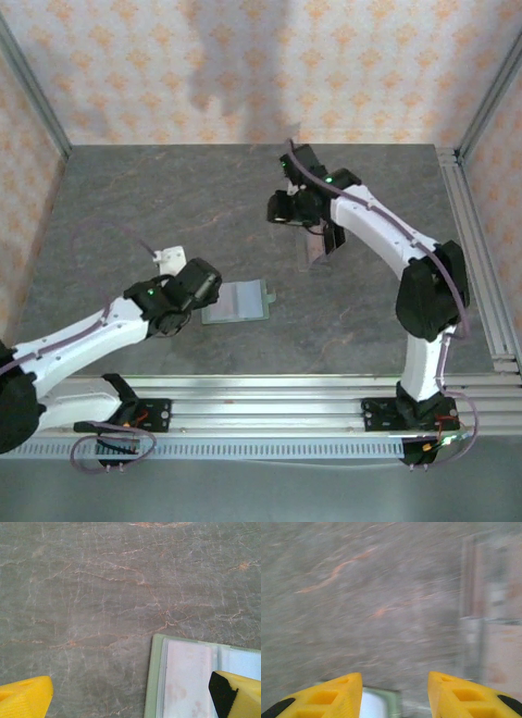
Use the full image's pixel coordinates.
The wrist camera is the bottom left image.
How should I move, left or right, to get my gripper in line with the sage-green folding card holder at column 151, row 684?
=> My answer: right.
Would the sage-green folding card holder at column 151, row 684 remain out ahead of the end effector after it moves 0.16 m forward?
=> no
